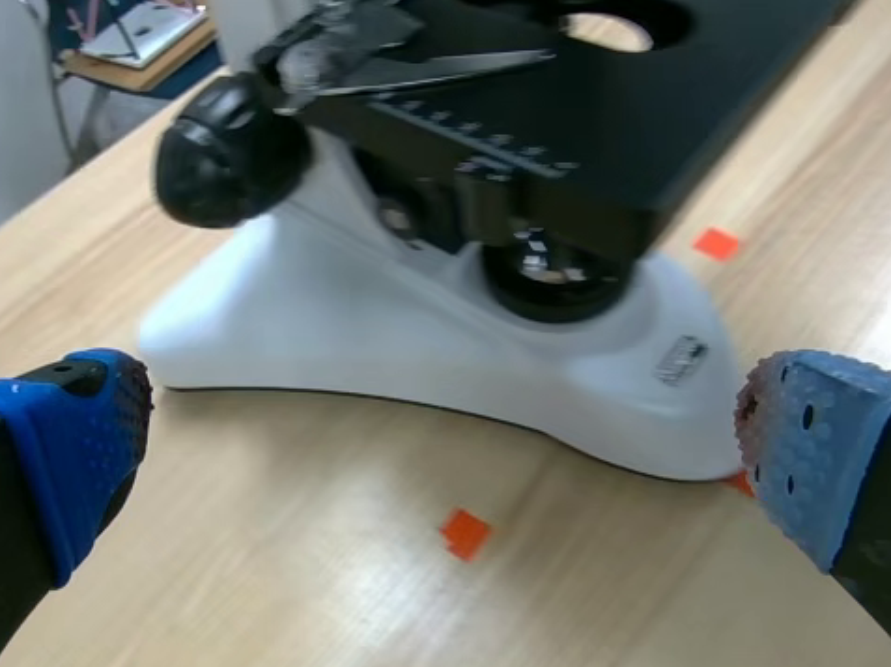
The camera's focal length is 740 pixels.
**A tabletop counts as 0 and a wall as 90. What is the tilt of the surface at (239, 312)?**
26 deg.

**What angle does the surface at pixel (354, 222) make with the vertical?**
10 deg.

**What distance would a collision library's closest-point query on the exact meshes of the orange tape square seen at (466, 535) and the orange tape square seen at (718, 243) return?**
19.5 cm.

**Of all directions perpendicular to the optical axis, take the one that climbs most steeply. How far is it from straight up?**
51 deg.

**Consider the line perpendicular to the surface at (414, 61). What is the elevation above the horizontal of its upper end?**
89 deg.

